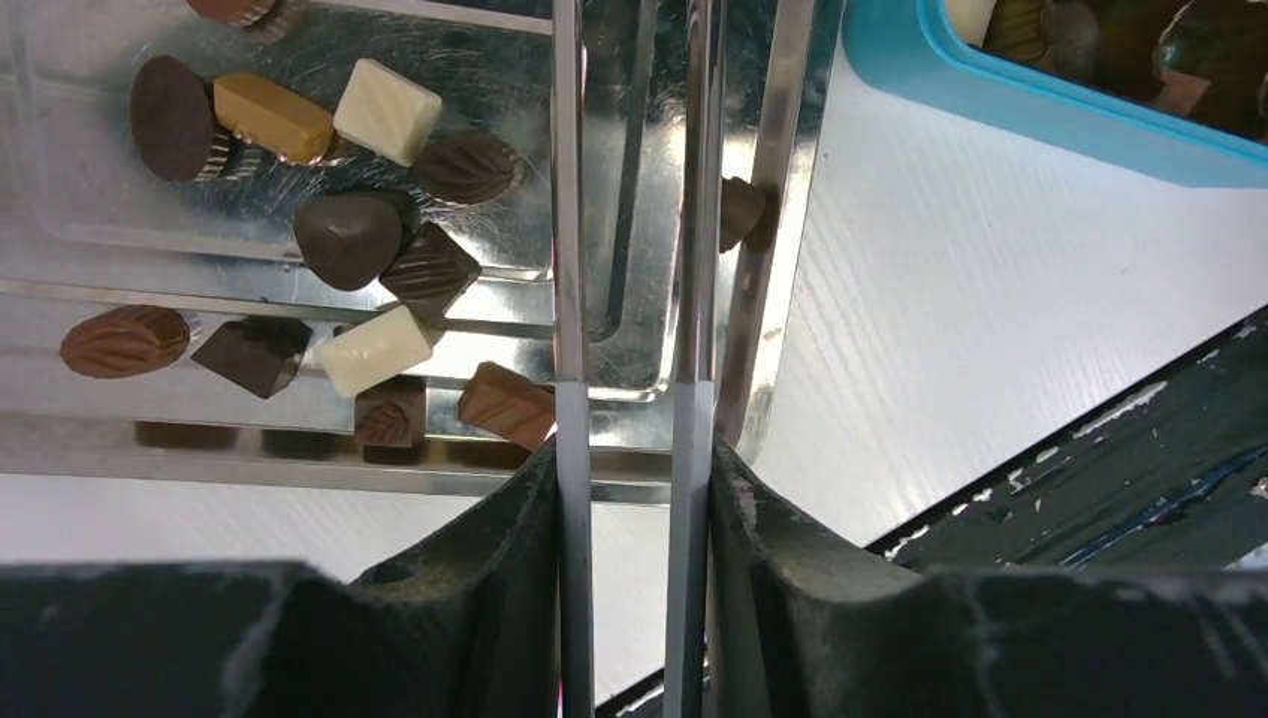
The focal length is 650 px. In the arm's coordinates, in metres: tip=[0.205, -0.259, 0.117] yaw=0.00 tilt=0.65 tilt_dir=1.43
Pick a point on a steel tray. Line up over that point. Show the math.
Steel tray: at (91, 225)
Where the gripper would land: (608, 345)
Offset right in the image ≈ -0.176 m
Offset up in the image ≈ 0.047 m
Image right, in the arm's axes = (cos(yaw), sin(yaw)) = (cos(0.00), sin(0.00)) = (1.000, 0.000)
Image up, in the arm's axes = (-sin(yaw), cos(yaw)) = (0.000, 1.000)
Move = offset right × image right + offset up × image up = -0.176 × (1.000, 0.000) + 0.047 × (0.000, 1.000) = (-0.176, 0.047) m
New position = tip + move = (0.205, -0.259) + (-0.176, 0.047) = (0.029, -0.212) m
Distance to move = √((-0.176)² + 0.047²) = 0.182 m
Lined up before moving (within 0.02 m)? 0.182 ≥ 0.02, so no
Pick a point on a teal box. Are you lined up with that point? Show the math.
Teal box: at (971, 83)
Where the gripper would land: (608, 345)
Offset right in the image ≈ 0.112 m
Offset up in the image ≈ 0.090 m
Image right, in the arm's axes = (cos(yaw), sin(yaw)) = (cos(0.00), sin(0.00)) = (1.000, 0.000)
Image up, in the arm's axes = (-sin(yaw), cos(yaw)) = (0.000, 1.000)
Move = offset right × image right + offset up × image up = 0.112 × (1.000, 0.000) + 0.090 × (0.000, 1.000) = (0.112, 0.090) m
New position = tip + move = (0.205, -0.259) + (0.112, 0.090) = (0.317, -0.169) m
Distance to move = √(0.112² + 0.090²) = 0.144 m
Lined up (within 0.02 m)? 0.144 ≥ 0.02, so no
